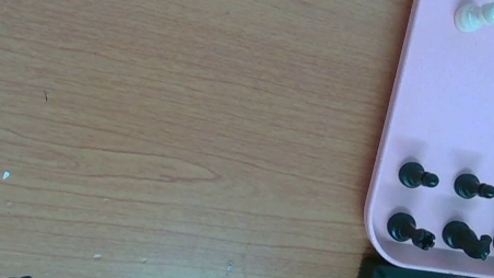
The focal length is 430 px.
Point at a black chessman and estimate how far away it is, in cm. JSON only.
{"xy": [402, 229], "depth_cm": 25.3}
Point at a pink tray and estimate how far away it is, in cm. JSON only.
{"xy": [482, 108], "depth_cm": 26.3}
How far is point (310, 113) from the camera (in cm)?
24.4
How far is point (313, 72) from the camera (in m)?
0.241
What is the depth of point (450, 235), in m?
0.265
